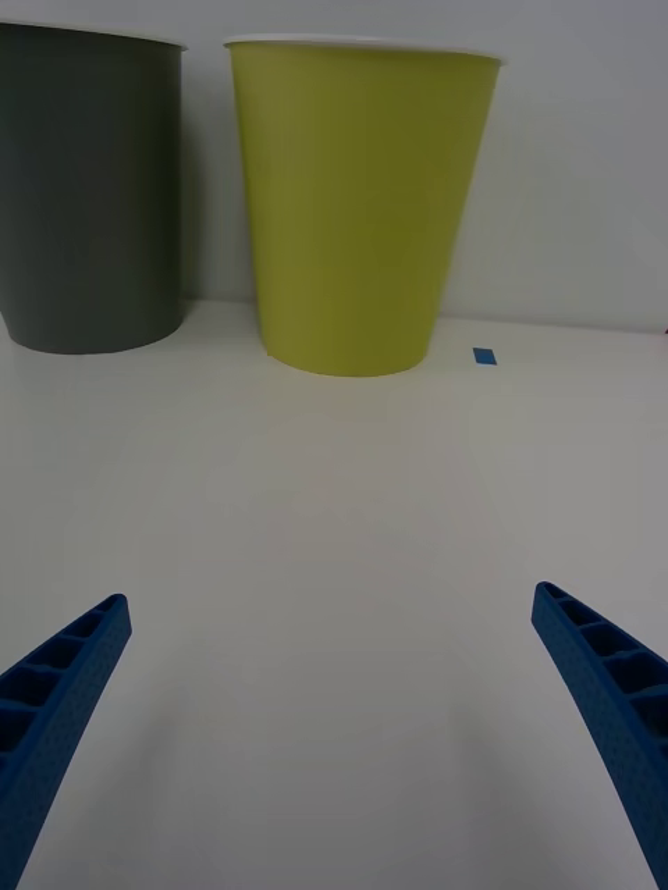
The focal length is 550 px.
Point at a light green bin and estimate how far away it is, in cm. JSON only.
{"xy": [361, 209], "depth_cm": 37.6}
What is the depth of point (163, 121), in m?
0.420
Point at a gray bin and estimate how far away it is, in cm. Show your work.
Position in the image: (89, 195)
Endpoints: (92, 32), (92, 353)
Span in the image = 353 - 32 = 321 px
Real span ≈ 22.8 cm
Depth = focal length × real span / span in the image = 550 × 22.8 / 321 = 39.1 cm
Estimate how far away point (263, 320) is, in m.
0.482
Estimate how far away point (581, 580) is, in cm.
27.4
